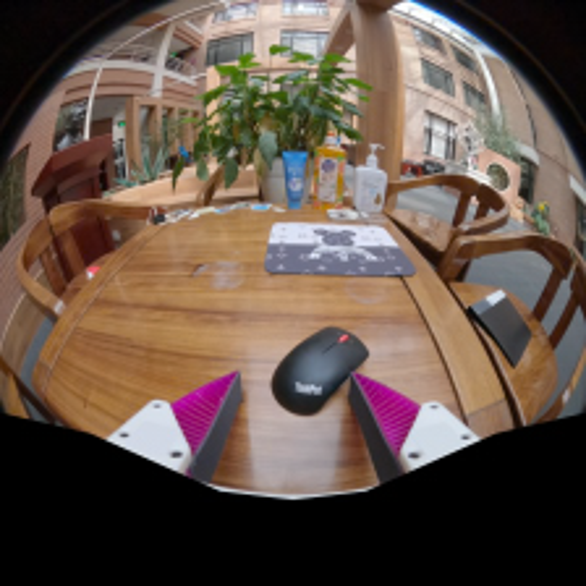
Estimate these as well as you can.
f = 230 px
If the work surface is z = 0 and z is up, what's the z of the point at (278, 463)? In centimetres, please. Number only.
0.0
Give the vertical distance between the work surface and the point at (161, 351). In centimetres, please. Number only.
0.0
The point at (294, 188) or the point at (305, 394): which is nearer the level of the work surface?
point at (305, 394)
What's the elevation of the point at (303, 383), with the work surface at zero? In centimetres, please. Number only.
2.3
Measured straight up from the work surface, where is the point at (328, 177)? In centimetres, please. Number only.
9.5
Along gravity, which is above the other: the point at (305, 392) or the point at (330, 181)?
point at (330, 181)
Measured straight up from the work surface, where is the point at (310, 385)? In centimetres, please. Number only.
2.3
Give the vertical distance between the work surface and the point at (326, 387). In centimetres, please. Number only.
2.1
